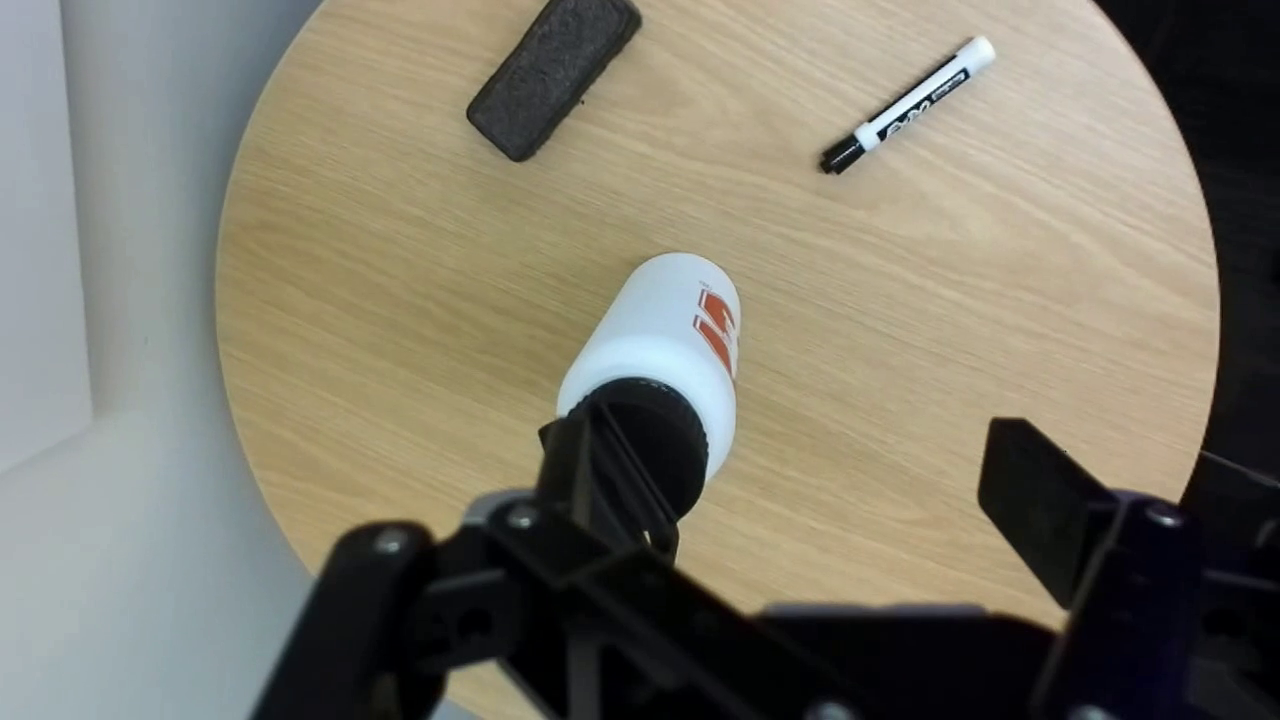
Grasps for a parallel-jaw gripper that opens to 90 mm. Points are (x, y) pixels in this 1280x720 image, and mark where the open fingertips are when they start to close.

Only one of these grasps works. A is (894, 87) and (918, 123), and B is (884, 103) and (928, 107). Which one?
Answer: A

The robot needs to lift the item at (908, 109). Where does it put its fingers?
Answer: [[883, 87], [916, 133]]

